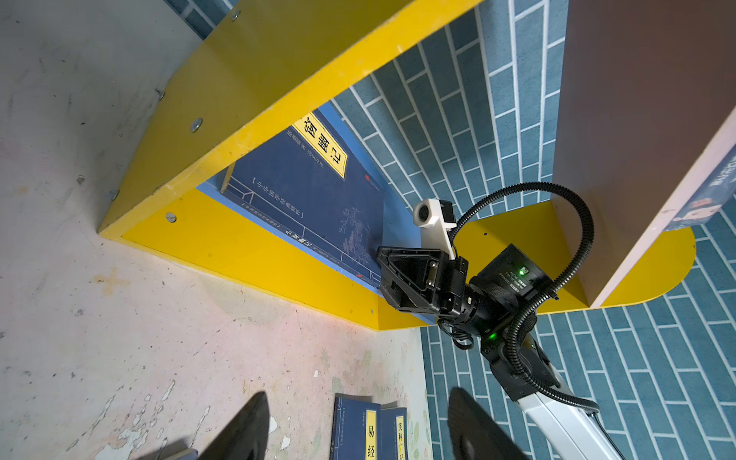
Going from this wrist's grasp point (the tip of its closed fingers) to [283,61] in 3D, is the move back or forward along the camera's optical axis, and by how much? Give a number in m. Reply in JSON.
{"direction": "forward", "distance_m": 0.035}

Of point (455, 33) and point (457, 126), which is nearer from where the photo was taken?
point (455, 33)

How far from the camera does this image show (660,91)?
0.16m

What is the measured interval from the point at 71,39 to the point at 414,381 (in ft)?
2.79

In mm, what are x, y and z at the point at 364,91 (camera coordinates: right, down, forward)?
(10, -265, 458)

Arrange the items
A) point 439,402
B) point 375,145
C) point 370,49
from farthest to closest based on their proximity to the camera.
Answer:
point 439,402 → point 375,145 → point 370,49

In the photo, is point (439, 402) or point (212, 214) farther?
point (439, 402)

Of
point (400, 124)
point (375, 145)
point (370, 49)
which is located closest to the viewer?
point (370, 49)

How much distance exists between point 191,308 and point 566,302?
550mm

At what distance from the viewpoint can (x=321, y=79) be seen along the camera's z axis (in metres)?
0.11

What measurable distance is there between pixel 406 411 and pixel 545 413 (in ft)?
1.43

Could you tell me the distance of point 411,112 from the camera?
1.629ft

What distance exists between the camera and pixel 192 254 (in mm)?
278

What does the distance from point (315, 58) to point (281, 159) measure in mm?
119

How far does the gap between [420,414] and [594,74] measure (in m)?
0.77

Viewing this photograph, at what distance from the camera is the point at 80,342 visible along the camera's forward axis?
202mm

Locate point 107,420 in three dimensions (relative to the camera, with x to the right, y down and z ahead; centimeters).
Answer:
(-20.1, 12.6, 20.5)

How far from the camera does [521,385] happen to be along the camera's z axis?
0.29m

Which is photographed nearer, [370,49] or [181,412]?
[370,49]

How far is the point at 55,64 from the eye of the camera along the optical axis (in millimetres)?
226

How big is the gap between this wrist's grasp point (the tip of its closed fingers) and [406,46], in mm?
124

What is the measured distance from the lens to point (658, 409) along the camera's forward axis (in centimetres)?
59.3

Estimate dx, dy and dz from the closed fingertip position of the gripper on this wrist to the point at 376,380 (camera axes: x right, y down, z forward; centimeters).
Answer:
(4.1, 21.3, 47.0)

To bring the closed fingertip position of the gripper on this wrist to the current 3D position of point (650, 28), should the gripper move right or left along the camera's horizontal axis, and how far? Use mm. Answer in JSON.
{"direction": "right", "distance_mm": 183}

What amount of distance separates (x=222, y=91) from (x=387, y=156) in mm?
466

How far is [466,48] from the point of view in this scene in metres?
0.40

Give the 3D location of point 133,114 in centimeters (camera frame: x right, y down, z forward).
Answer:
(-23.4, -13.4, 26.9)
